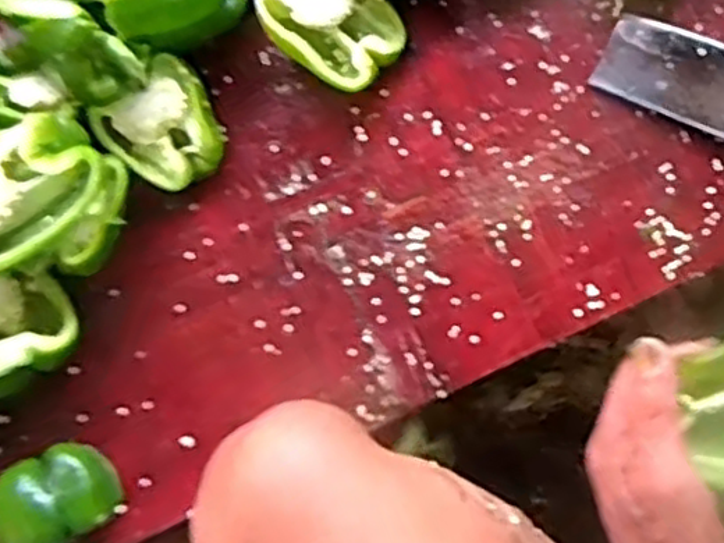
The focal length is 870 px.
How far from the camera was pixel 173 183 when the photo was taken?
1.937ft

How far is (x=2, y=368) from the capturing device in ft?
1.793

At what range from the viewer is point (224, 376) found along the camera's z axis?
57.5 cm

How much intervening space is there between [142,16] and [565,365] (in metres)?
0.465

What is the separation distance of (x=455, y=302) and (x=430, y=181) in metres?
0.082

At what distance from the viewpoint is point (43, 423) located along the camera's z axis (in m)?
0.600

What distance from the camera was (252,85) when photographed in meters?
0.611

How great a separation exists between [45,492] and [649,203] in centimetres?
39.8

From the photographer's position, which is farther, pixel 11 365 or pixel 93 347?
pixel 93 347

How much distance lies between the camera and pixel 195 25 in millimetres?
576

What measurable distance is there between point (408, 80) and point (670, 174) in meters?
0.188

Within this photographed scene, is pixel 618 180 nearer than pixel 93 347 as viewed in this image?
Yes

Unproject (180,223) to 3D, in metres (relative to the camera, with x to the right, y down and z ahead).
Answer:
(-0.115, -0.034, 0.601)

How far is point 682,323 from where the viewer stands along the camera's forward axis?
760 mm

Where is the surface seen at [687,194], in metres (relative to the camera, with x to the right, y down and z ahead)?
(0.210, -0.049, 0.535)

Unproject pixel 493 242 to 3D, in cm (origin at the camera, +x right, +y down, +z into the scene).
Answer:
(8.6, -1.9, 55.4)

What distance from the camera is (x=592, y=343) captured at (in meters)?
0.774

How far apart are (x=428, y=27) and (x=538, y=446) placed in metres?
0.424

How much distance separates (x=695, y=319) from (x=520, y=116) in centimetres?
31.0

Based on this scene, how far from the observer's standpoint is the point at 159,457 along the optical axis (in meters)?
0.580
